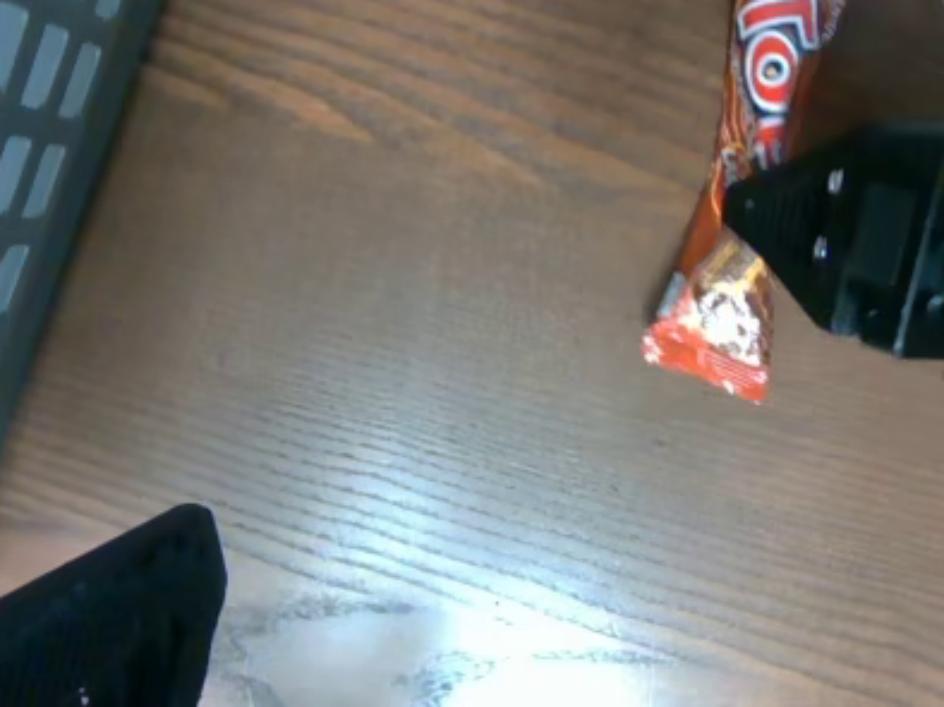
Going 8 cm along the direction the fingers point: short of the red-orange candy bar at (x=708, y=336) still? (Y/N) Y
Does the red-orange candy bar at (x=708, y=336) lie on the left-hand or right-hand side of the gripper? The red-orange candy bar at (x=708, y=336) lies to the gripper's right.
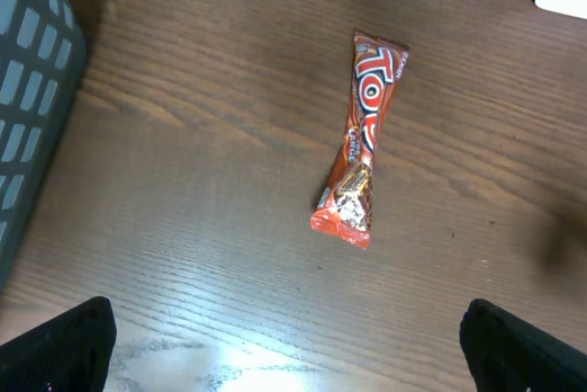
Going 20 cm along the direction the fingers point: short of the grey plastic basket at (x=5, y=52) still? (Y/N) N
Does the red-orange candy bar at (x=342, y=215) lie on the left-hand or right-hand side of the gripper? The red-orange candy bar at (x=342, y=215) lies to the gripper's right.
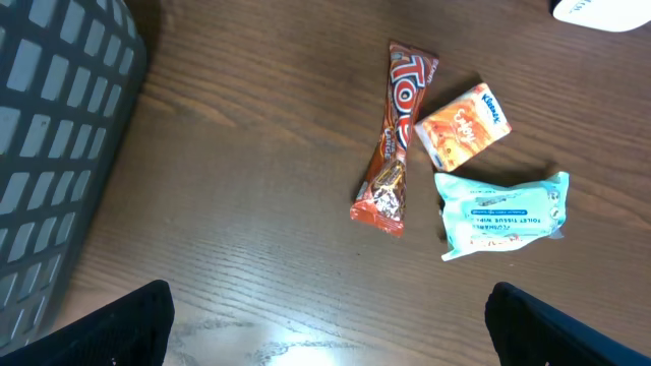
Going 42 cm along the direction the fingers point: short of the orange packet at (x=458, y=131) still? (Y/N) N
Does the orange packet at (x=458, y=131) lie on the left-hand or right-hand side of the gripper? The orange packet at (x=458, y=131) lies to the gripper's right.
